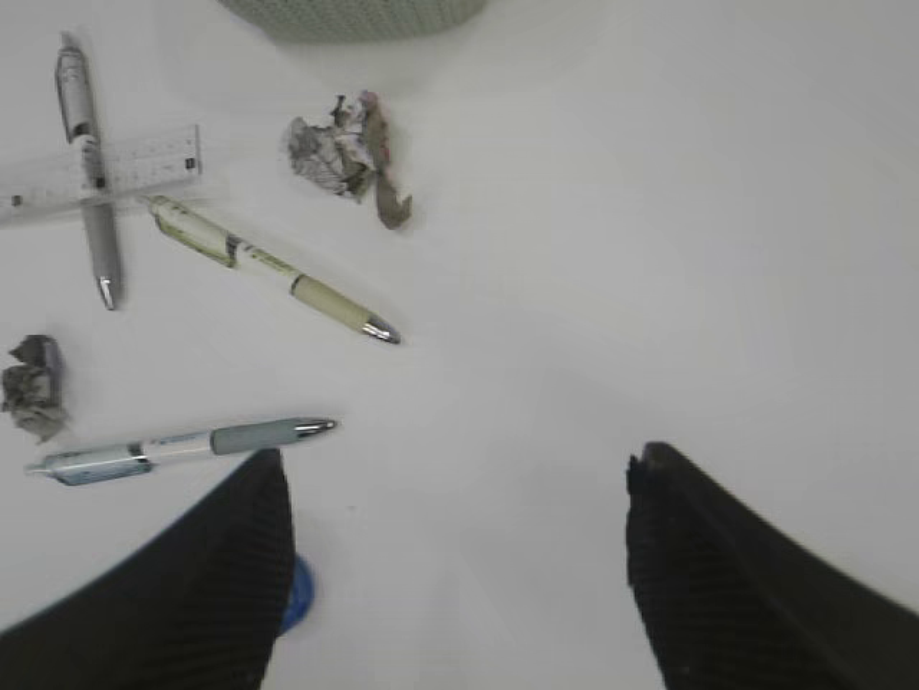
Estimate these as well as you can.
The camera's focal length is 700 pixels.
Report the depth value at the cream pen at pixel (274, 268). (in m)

0.325 m from the camera.

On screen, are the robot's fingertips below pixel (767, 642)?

No.

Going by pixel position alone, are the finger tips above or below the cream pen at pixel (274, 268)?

In the photo, the finger tips are below the cream pen at pixel (274, 268).

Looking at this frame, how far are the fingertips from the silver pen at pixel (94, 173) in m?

0.300 m away.

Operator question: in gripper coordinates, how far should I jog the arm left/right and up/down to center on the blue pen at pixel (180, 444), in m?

Aligning the claw with the blue pen at pixel (180, 444) in gripper coordinates takes 0.121 m to the left and 0.110 m down.

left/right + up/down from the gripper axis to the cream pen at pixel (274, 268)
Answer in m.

To center the cream pen at pixel (274, 268) on the tool axis, the gripper moves 0.080 m to the left and 0.040 m down.

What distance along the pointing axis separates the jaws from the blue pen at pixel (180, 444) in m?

0.170 m forward.

